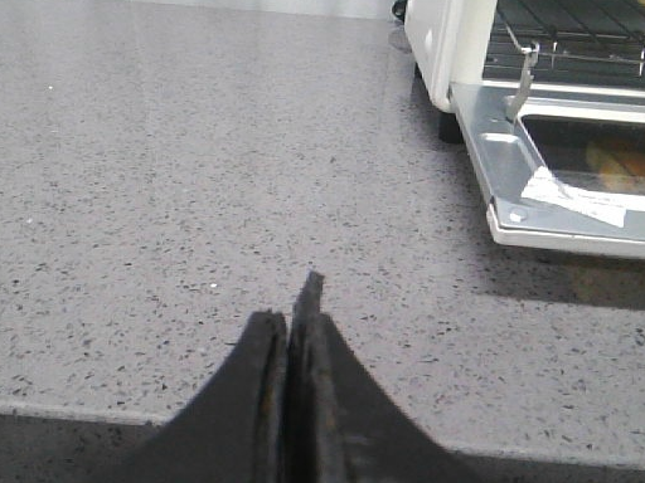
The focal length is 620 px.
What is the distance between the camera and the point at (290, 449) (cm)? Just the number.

10.3

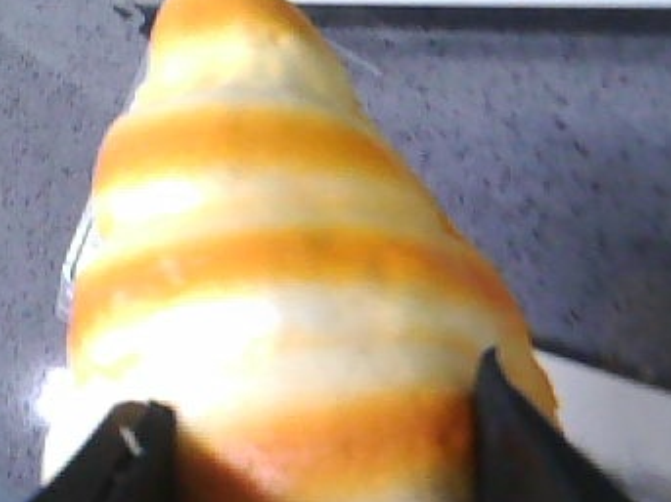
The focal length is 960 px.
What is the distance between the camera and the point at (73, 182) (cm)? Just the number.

43.9

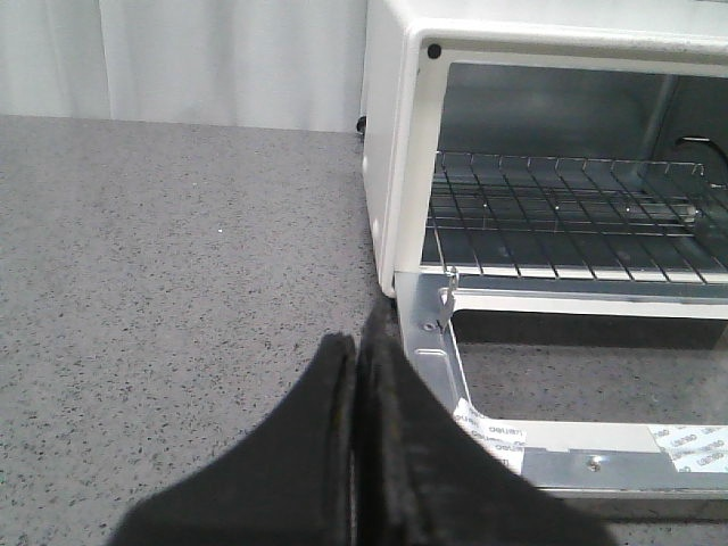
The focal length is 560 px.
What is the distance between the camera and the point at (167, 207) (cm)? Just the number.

52.7

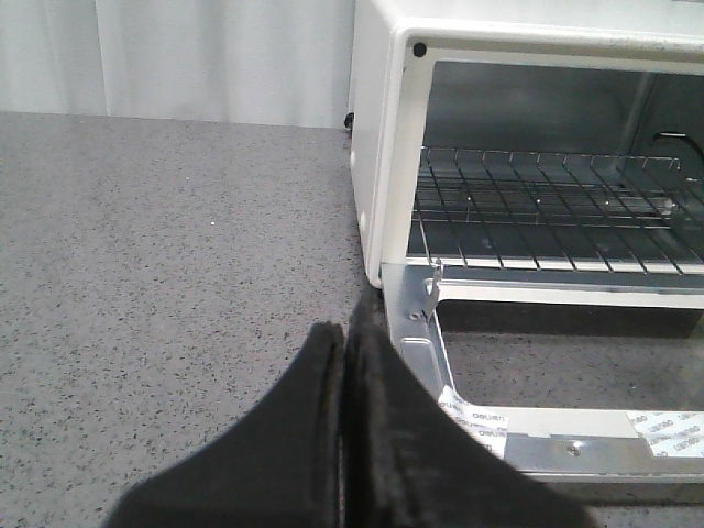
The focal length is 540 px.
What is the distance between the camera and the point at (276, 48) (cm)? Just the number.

68.1

